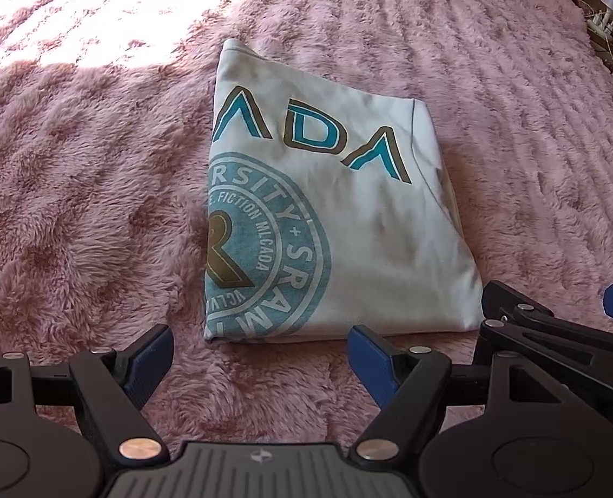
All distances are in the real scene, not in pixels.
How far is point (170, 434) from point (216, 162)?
0.241m

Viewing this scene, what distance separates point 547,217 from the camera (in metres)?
0.464

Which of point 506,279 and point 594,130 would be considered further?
point 594,130

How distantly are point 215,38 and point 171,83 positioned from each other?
0.118 meters

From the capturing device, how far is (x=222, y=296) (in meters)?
0.305

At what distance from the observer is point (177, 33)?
0.519m

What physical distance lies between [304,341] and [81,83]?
410 millimetres

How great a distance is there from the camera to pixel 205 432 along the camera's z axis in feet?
0.872

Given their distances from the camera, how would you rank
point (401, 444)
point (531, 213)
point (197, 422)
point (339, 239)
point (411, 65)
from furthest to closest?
point (411, 65) > point (531, 213) > point (339, 239) > point (197, 422) > point (401, 444)

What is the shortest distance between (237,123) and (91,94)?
0.206m

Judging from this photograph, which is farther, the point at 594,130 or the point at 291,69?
the point at 594,130

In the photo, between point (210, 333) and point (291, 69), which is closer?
point (210, 333)

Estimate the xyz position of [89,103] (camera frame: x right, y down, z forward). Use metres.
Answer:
(-0.258, -0.176, 0.416)

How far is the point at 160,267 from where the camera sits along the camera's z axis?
330mm

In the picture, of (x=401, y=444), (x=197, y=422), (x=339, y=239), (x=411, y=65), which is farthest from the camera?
(x=411, y=65)

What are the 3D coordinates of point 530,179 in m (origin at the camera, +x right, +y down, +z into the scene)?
(0.314, -0.092, 0.496)

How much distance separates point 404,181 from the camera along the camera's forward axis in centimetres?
39.3

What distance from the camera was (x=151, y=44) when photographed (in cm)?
49.3

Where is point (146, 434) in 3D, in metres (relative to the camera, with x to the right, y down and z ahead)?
(-0.028, 0.035, 0.065)

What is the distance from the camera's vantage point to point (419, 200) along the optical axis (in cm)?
37.6

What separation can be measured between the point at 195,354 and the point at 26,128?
0.339m

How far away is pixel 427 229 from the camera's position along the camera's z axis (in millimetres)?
370

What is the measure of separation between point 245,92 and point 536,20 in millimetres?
1148
